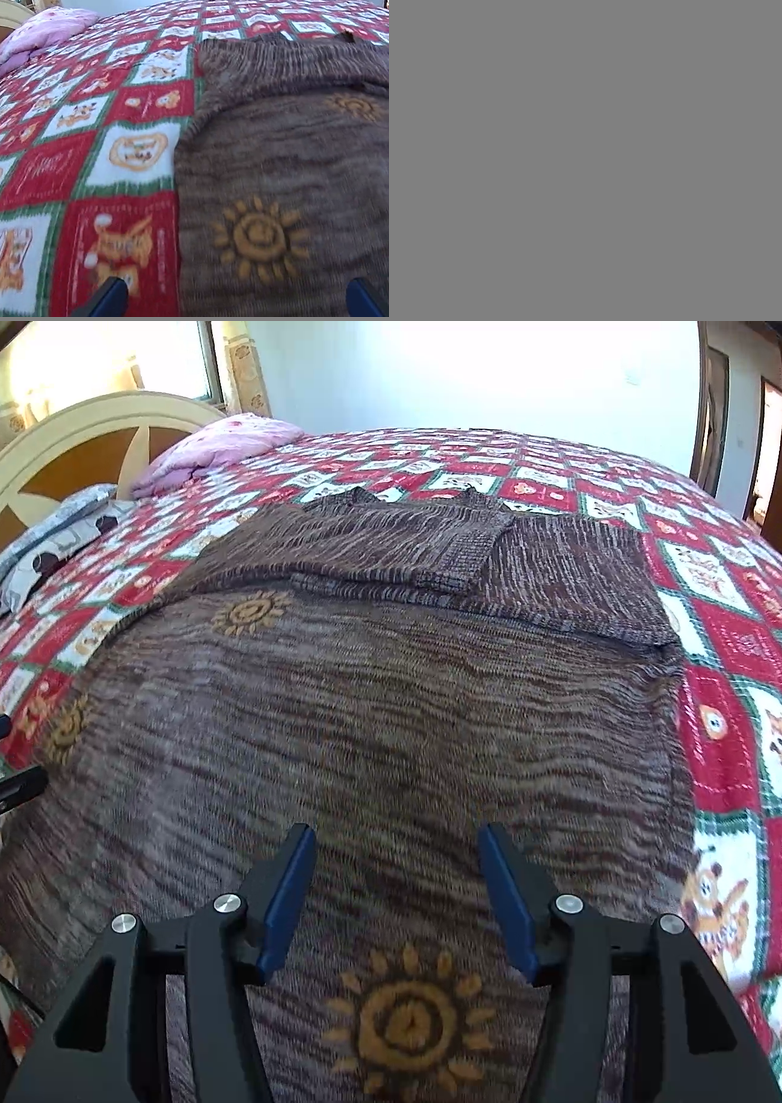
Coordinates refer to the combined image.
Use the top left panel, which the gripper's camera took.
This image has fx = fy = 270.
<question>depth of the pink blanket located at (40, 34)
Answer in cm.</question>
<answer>89.4 cm</answer>
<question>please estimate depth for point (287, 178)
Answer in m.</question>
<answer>0.158 m</answer>
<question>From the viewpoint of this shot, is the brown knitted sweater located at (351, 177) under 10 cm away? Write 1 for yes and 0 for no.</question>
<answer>0</answer>
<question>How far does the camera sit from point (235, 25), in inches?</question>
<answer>21.0 in</answer>
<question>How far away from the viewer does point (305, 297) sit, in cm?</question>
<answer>10.6 cm</answer>
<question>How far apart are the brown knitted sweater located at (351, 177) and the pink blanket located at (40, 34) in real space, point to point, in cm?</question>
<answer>120.2 cm</answer>
